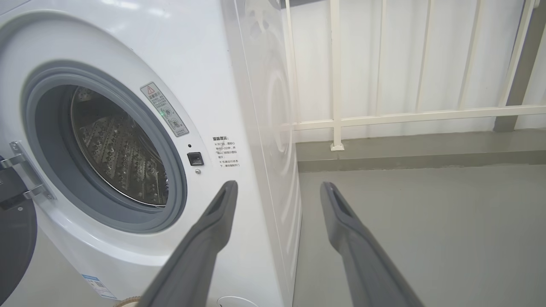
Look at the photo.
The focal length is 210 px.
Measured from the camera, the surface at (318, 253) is 69.2 centimeters away.
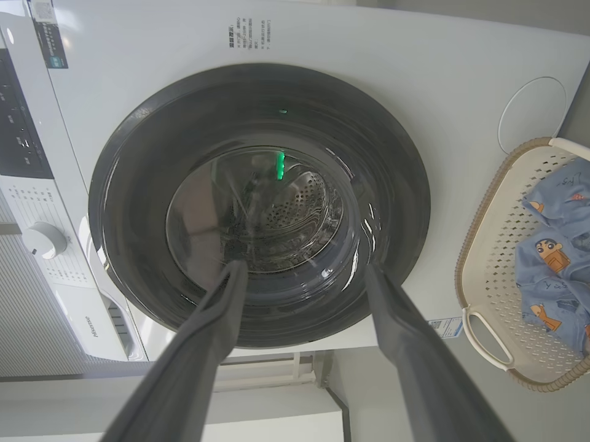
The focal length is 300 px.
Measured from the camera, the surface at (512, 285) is 50.2 centimeters away.
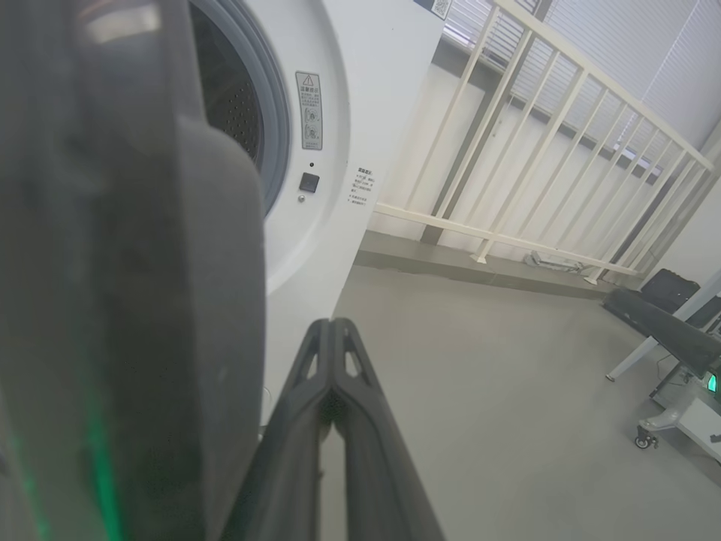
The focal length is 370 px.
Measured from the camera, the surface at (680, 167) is 215.7 centimeters away.
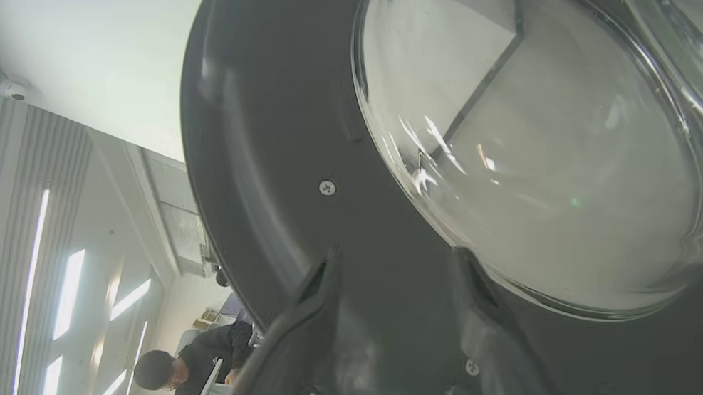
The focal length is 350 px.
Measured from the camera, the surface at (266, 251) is 12.5 centimeters away.
